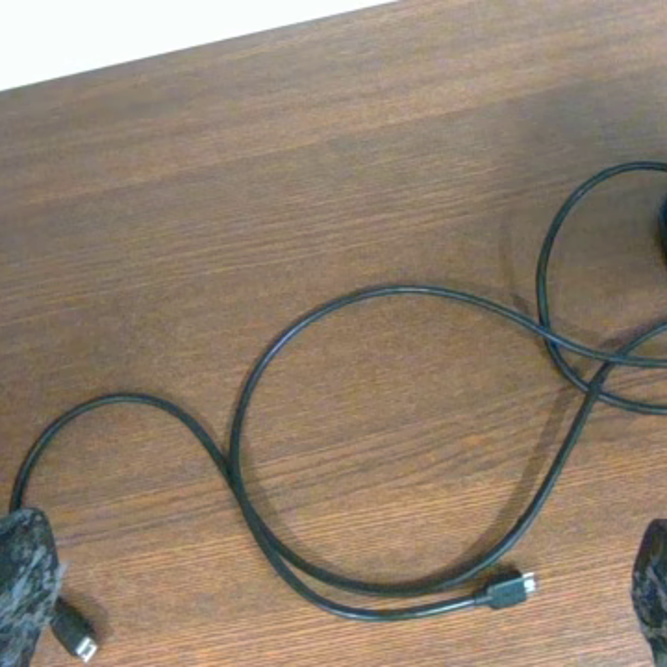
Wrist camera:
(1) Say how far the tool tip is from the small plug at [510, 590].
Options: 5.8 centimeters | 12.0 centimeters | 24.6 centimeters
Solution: 24.6 centimeters
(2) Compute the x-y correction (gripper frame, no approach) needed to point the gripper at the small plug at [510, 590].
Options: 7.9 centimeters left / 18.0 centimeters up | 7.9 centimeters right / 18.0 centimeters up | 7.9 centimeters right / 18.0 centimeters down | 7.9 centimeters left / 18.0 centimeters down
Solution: 7.9 centimeters right / 18.0 centimeters down
